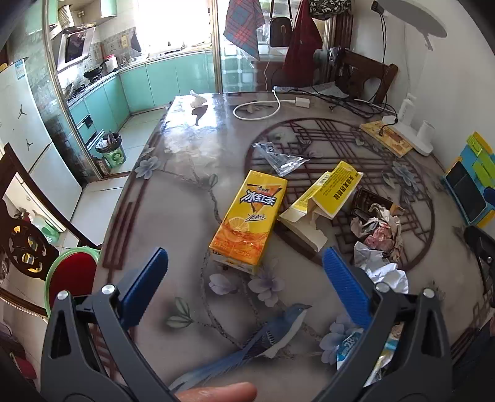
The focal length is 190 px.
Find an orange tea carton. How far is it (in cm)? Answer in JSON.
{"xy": [238, 243], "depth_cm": 20.0}
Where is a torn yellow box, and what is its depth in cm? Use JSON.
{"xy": [325, 197], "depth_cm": 22.7}
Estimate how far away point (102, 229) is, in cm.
108.4
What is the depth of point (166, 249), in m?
0.23
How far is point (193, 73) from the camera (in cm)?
203.3
